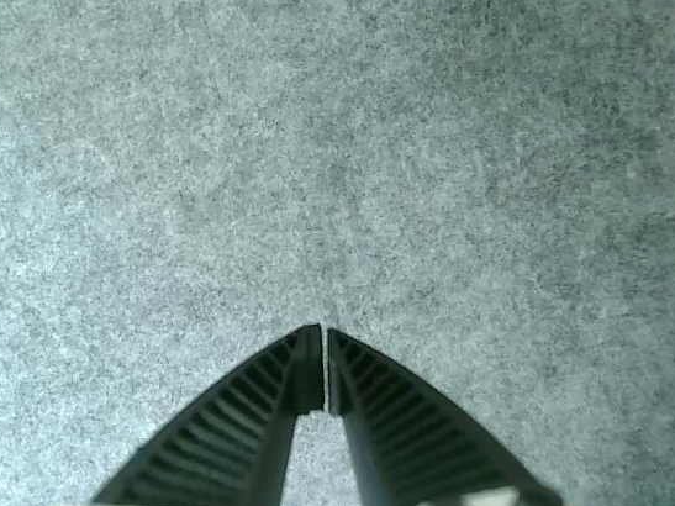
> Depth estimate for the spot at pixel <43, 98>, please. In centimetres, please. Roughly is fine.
26
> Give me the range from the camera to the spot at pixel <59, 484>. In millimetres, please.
297
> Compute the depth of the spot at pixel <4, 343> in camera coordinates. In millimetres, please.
286
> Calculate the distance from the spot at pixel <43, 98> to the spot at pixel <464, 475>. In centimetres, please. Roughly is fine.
26
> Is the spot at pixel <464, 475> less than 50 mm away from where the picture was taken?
no
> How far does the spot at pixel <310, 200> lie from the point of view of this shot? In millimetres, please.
248
